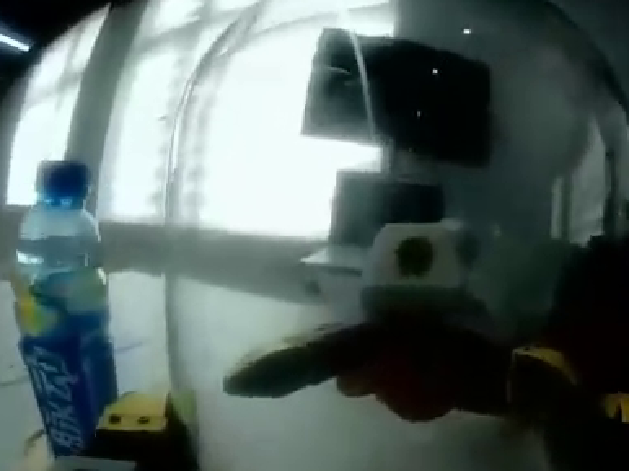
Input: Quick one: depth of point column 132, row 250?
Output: I'd say 1793 mm.
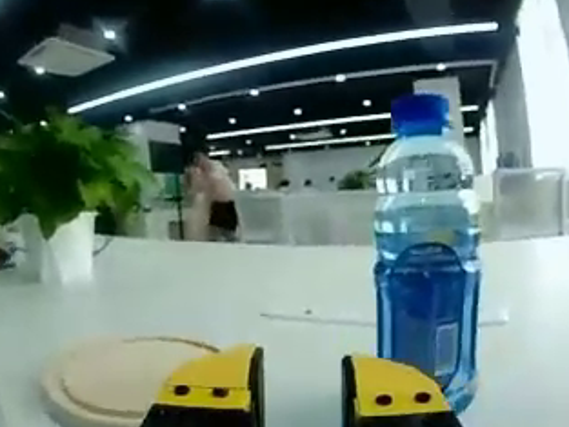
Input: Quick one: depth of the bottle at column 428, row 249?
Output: I'd say 200 mm.
